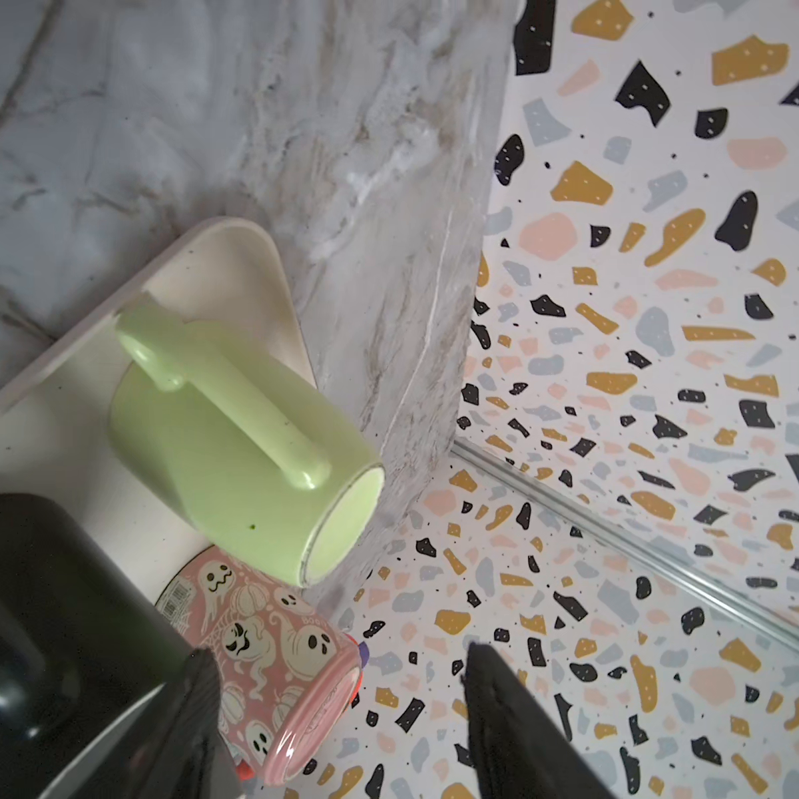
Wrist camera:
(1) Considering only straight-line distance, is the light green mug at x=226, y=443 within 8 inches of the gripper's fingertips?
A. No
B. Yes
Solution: B
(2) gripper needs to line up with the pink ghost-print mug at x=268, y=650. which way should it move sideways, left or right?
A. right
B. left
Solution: B
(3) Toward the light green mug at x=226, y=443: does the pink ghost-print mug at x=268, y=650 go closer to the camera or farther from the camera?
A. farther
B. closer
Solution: B
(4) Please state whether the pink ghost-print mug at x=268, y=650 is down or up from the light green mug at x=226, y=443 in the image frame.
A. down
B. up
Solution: A
